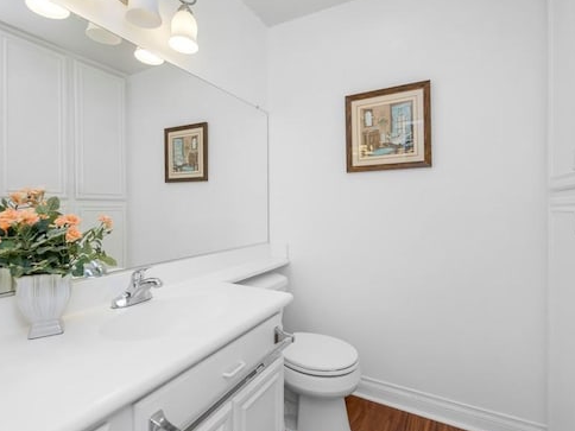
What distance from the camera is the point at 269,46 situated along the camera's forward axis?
7.18ft

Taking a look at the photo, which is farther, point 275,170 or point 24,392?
point 275,170

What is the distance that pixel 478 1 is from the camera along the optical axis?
1.61 meters

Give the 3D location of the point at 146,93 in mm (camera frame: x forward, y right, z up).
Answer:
(1334, -630, 547)

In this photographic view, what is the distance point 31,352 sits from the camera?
738mm

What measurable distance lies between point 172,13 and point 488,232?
1905 mm

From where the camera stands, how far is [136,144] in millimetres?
1313

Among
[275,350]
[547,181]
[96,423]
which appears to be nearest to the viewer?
[96,423]

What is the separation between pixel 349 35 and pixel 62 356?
210cm

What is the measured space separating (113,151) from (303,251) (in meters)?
1.29

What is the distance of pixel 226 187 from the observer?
1.88 m

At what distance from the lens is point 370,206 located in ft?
6.16

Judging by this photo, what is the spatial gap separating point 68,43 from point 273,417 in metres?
1.57

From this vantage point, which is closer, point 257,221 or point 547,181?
point 547,181

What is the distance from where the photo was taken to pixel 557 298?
4.28 ft

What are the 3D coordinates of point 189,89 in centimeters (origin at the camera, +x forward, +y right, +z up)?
(156, -51, 65)

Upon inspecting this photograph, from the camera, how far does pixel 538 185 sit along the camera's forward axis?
1520 mm

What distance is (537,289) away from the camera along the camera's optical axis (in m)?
1.54

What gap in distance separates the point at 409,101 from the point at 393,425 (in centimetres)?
176

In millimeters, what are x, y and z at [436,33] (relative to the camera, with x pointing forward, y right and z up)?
(1697, 810, 996)

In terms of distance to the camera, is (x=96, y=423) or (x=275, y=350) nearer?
(x=96, y=423)

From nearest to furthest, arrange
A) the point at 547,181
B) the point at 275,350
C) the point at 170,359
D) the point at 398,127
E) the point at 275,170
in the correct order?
1. the point at 170,359
2. the point at 275,350
3. the point at 547,181
4. the point at 398,127
5. the point at 275,170

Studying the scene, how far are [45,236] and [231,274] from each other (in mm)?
938
